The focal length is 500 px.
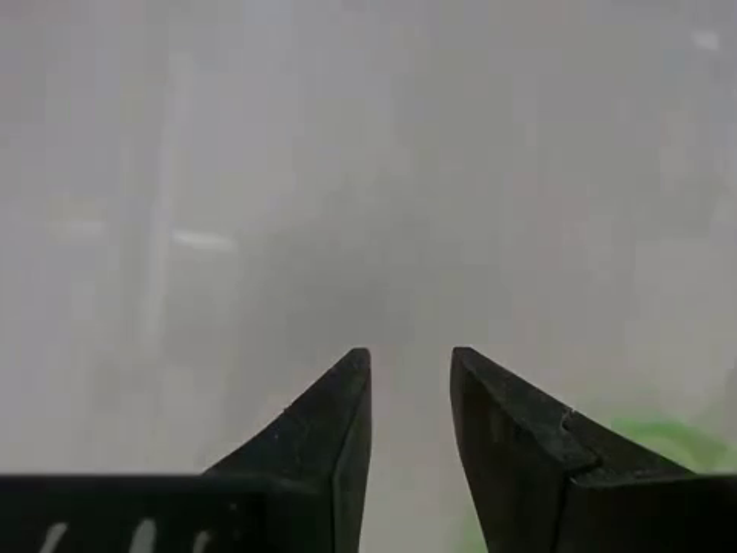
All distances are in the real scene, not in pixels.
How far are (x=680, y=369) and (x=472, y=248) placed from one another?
0.125m

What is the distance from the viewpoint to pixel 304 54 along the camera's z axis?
215 mm

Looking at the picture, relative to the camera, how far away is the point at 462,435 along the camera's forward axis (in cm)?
9.6

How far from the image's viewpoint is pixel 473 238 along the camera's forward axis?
22.7cm

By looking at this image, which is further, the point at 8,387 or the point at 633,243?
the point at 633,243

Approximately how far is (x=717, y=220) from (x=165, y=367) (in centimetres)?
27.3

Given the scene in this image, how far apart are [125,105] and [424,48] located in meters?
0.131

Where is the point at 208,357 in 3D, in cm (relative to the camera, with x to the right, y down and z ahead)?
(-6.6, 3.3, 20.4)

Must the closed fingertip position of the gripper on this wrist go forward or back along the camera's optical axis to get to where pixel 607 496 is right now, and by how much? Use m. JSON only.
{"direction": "back", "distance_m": 0.061}

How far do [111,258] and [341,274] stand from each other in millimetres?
93

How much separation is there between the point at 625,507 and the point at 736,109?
0.942 feet

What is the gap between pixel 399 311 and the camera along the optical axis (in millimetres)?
220

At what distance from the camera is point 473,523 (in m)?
0.223

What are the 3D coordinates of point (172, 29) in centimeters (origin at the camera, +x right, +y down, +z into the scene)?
(-8.1, -10.2, 20.5)

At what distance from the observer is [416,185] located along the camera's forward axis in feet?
0.731

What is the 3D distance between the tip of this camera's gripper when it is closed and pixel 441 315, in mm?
116

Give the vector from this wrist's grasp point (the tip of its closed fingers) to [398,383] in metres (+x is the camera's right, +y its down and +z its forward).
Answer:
(0.003, 0.027, 0.109)

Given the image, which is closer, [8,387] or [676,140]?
[8,387]

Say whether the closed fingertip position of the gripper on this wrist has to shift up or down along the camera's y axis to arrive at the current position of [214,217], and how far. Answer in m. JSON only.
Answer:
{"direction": "up", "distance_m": 0.045}

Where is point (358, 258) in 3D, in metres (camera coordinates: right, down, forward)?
(-0.004, -0.008, 0.217)

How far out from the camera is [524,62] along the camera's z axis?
0.234m

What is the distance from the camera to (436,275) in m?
0.223

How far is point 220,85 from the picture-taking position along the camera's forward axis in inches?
8.19

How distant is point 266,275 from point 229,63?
91 mm
